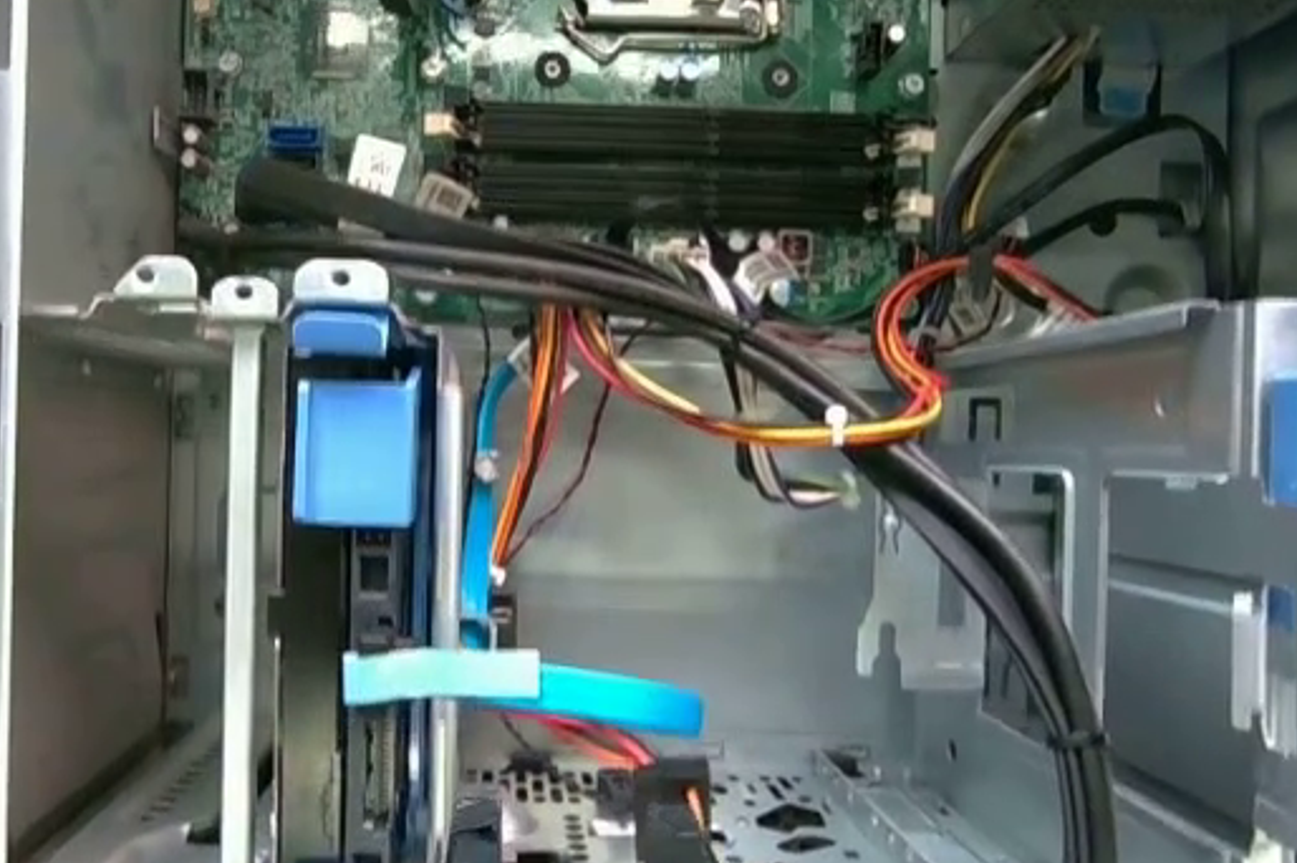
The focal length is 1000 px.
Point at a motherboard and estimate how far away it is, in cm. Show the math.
Position in the image: (571, 31)
Opposite edges: (186, 67), (930, 77)
Size in the image = sqrt((930 - 186)^2 + (77 - 67)^2) = 744 px
True size ≈ 24.3 cm
Distance from the camera = focal length * true size / size in the image = 1000 * 24.3 / 744 = 32.7 cm
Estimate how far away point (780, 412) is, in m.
0.275
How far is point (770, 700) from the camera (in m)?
0.341
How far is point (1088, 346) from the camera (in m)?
0.233
